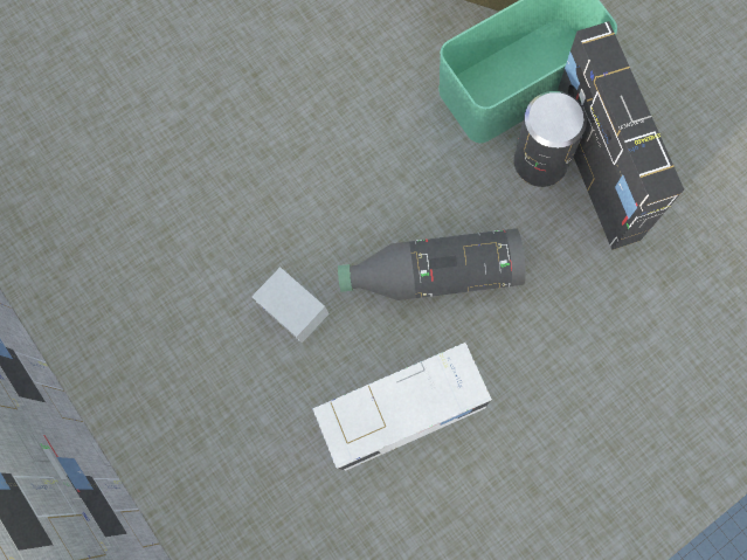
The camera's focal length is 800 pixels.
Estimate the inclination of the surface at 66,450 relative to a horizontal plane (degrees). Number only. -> 90
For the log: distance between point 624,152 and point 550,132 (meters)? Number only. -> 0.085
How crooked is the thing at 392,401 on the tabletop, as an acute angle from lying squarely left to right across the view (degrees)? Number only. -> 23
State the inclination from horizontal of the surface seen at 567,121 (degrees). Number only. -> 0
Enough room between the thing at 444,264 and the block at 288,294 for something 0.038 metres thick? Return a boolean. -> false
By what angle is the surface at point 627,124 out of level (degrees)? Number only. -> 0
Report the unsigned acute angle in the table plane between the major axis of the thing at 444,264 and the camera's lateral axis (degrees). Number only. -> 6
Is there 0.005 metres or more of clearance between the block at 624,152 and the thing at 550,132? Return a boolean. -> true
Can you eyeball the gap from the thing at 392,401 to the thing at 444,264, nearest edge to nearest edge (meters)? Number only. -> 0.068
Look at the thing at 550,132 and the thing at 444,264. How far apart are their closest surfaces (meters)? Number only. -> 0.070
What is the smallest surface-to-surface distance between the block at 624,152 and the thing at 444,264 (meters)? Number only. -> 0.105
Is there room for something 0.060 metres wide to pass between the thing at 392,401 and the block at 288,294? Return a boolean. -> true
